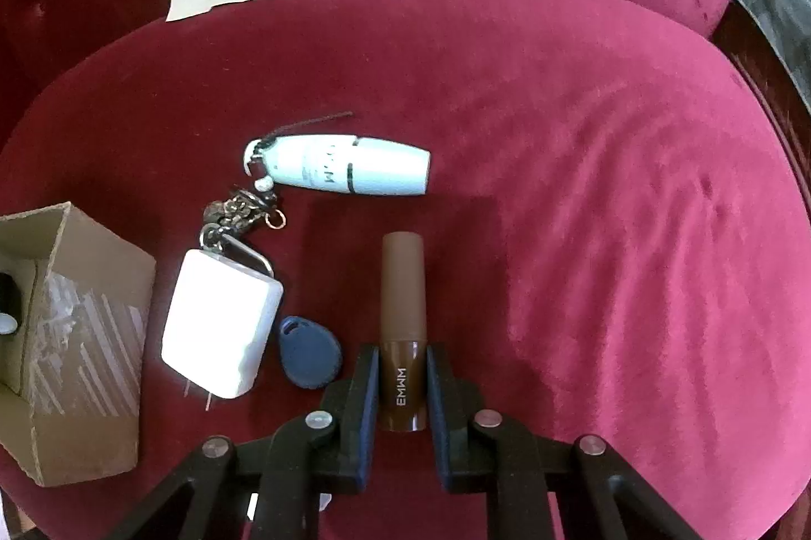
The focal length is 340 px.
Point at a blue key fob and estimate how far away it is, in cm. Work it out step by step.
Pixel: (310, 352)
Opposite edges: (306, 318), (315, 389)
Span in pixels = √((315 - 306)² + (389 - 318)²) = 72 px
Real span ≈ 3.0 cm
Depth = focal length · real span / span in pixels = 340 · 3.0 / 72 = 14.2 cm
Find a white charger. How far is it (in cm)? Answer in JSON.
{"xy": [221, 324], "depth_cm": 11.6}
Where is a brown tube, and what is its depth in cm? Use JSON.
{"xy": [402, 324], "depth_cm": 11.3}
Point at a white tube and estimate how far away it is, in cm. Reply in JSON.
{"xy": [352, 165], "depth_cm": 13.8}
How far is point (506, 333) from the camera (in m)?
0.139
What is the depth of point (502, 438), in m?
0.068
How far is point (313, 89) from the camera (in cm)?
18.0
